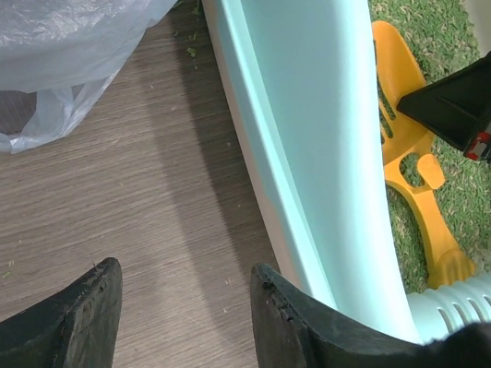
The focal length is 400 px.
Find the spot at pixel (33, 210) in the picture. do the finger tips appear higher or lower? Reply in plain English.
In the picture, the finger tips appear lower than the spot at pixel (33, 210).
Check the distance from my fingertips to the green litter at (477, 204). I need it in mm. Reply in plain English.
Measured at the fingertips, my distance to the green litter at (477, 204) is 360 millimetres.
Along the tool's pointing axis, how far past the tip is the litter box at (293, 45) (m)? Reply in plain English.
Ignoring sideways offset, the litter box at (293, 45) is ahead of the fingertips along the gripper's axis by 0.132 metres.
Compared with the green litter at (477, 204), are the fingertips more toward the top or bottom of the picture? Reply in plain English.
The fingertips are nearer the bottom of the picture than the green litter at (477, 204).
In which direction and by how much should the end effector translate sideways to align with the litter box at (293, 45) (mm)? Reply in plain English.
In the left-right direction, the litter box at (293, 45) is displaced from the claw by 59 millimetres to the right.
